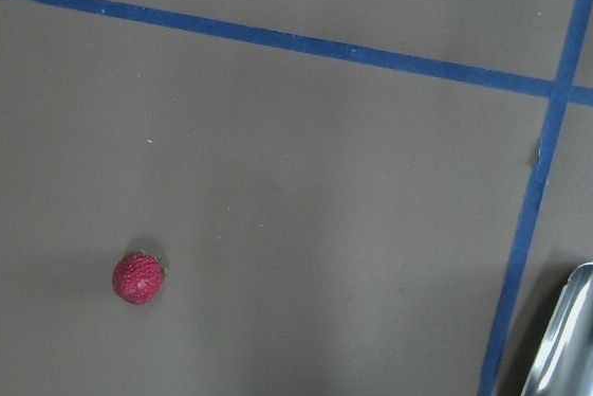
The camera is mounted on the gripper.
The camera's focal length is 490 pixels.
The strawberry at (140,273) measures 3.0 centimeters across.
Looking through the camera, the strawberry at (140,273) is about 30.6 centimeters away.
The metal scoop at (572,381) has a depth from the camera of 27.9 centimeters.
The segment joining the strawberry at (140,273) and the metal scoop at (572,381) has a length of 26.3 centimeters.
